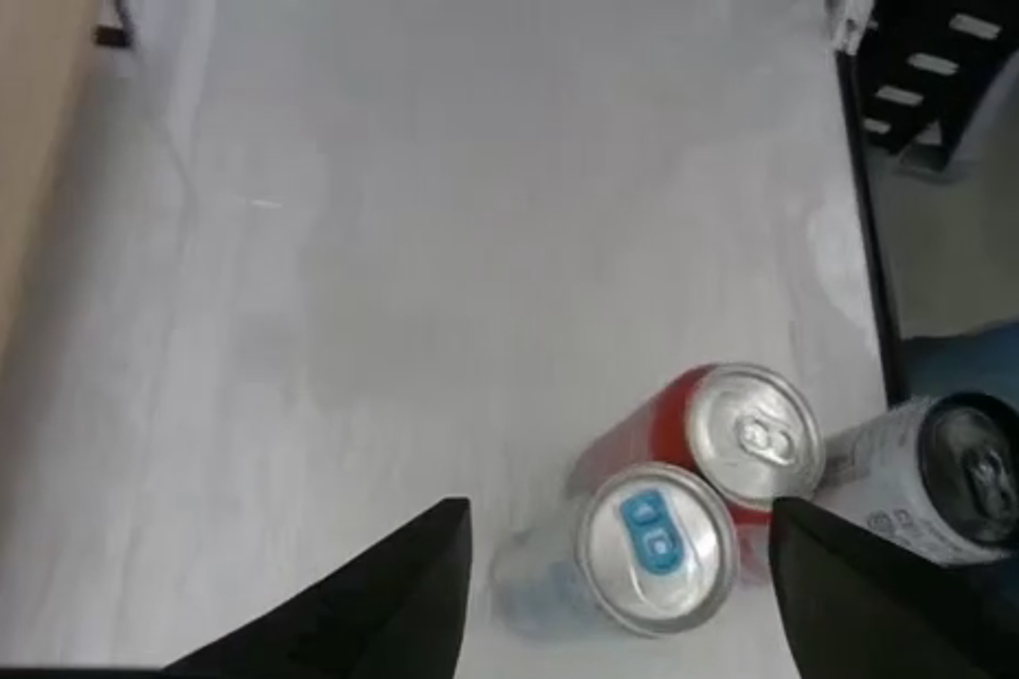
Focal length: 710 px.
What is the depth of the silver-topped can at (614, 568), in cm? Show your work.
Real size ≈ 4.5 cm
Endpoints: (612, 478), (616, 630)
Size in the image = sqrt((616 - 612)^2 + (630 - 478)^2) = 152 px
Depth = focal length * real size / size in the image = 710 * 4.5 / 152 = 21.0 cm
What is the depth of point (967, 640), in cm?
6.3
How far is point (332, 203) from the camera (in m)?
0.367
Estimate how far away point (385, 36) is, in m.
0.408
